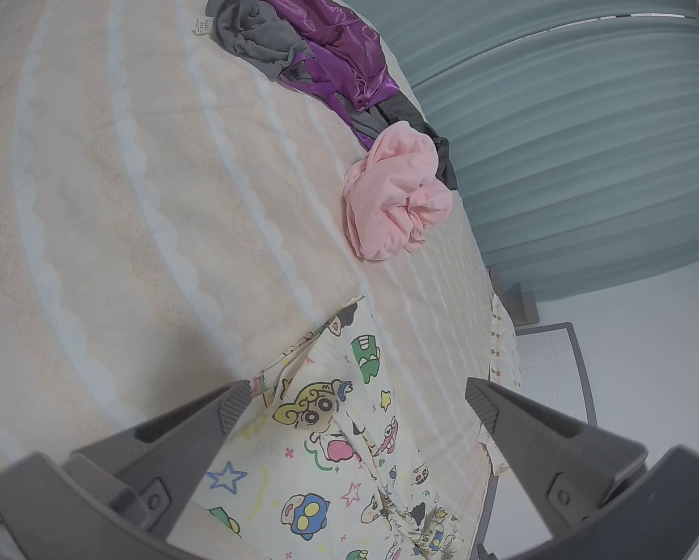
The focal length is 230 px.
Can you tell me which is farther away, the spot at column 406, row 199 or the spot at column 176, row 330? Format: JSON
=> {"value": "spot at column 406, row 199"}
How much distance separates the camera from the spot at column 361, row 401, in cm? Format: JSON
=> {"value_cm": 19.4}
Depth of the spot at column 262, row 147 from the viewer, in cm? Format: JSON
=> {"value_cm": 19.8}
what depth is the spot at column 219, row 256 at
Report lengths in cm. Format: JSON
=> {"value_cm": 15.3}
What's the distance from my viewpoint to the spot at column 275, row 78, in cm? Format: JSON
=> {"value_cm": 21.6}
